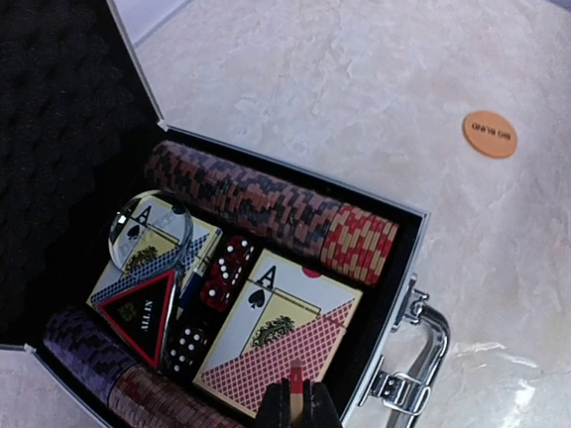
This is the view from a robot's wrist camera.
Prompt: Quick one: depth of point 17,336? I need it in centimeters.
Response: 18.4 cm.

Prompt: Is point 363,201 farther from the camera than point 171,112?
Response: No.

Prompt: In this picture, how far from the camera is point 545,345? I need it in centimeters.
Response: 17.4 cm.

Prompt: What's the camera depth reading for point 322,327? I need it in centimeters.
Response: 18.3 cm.

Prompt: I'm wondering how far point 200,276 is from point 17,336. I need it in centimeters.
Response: 14.5 cm.

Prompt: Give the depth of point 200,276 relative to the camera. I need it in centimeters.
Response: 21.5 cm.

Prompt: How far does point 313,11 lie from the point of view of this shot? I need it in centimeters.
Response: 35.7 cm.

